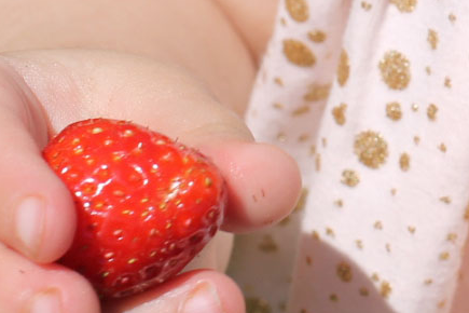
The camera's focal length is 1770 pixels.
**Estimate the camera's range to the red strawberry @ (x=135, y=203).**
25.2cm

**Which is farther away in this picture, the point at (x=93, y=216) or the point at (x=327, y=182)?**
the point at (x=327, y=182)

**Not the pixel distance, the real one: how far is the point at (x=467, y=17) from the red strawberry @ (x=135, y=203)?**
6.2cm

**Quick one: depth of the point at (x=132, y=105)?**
26.7cm

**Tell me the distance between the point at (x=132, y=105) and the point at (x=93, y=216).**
2.0cm

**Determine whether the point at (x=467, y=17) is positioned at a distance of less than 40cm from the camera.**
yes

